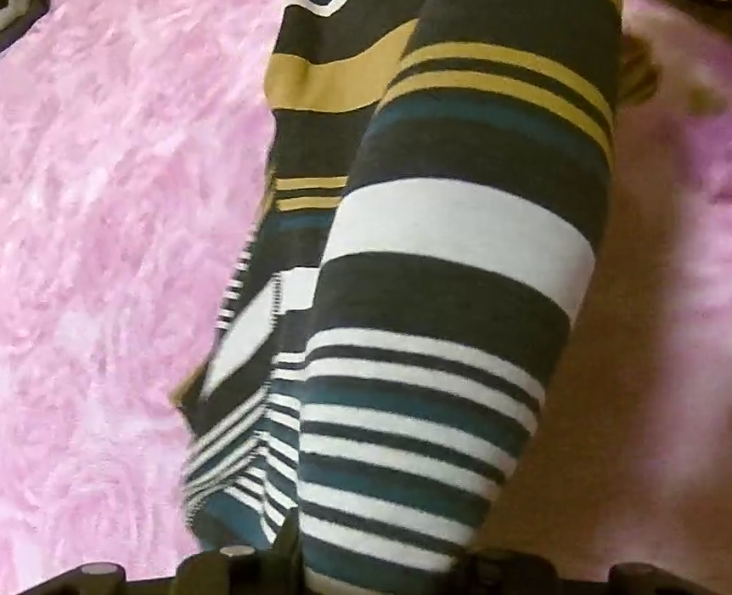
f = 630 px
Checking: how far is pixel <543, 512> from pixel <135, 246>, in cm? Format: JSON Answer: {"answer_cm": 32.1}
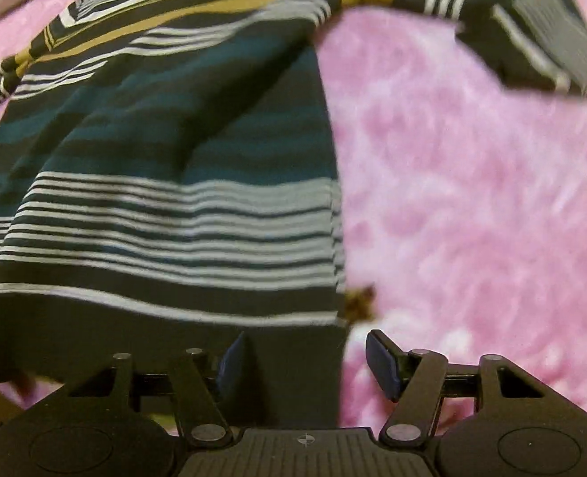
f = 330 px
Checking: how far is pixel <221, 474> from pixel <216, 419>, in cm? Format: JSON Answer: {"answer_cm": 1.7}
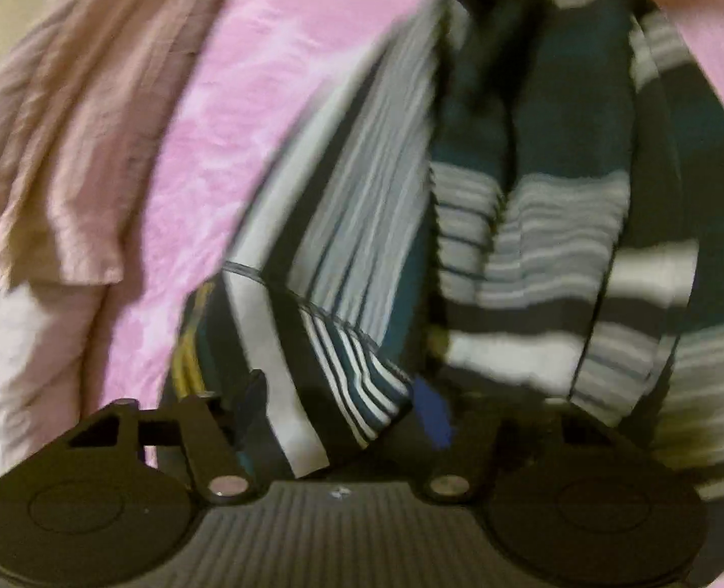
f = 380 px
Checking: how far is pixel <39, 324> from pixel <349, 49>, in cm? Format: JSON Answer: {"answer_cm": 44.6}
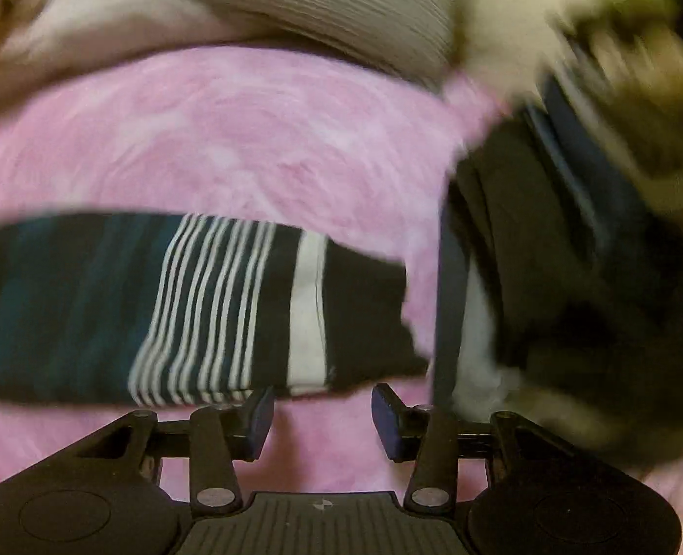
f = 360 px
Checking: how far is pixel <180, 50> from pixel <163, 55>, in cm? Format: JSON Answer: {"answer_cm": 2.7}
